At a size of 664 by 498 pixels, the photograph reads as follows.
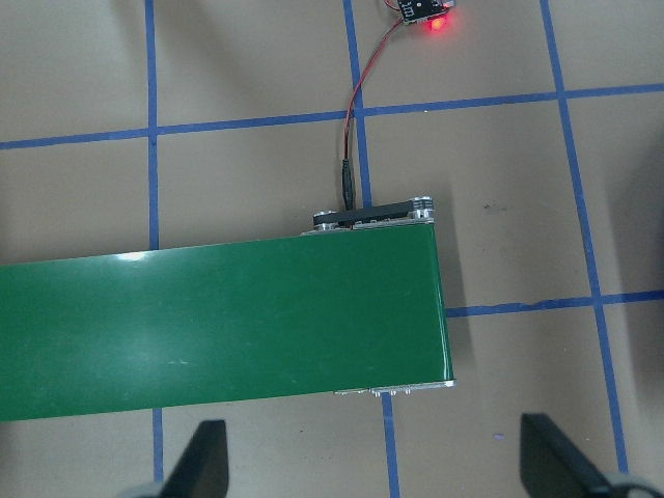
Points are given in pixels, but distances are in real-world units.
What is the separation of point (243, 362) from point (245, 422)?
99 mm

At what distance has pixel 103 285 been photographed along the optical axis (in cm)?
45.1

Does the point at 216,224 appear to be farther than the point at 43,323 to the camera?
Yes

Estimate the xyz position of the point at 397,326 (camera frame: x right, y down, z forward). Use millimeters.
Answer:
(57, 72, 444)

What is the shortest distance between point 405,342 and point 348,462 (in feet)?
0.50

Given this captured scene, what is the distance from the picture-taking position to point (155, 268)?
0.45 meters

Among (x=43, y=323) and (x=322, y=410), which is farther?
(x=322, y=410)

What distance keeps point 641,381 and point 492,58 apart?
1.277ft

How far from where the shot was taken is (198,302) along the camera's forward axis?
44.9cm

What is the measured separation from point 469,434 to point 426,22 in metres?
0.46

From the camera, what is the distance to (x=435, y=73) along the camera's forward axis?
55.2cm

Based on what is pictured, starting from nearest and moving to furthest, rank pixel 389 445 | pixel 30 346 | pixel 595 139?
1. pixel 30 346
2. pixel 389 445
3. pixel 595 139

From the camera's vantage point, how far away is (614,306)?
1.686ft

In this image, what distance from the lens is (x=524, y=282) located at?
0.52 metres

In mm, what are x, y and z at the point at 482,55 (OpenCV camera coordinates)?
(170, -223, 554)

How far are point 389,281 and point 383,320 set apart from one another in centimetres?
3.6

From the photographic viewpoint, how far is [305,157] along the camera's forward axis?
53.9 cm

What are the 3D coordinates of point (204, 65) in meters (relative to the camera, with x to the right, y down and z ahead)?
(-0.152, -0.212, 0.556)

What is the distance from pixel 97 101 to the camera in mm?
551

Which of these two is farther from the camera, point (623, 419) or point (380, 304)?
point (623, 419)

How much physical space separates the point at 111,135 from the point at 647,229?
608 millimetres

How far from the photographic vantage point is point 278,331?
0.44 m

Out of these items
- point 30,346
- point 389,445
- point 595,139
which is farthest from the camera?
point 595,139
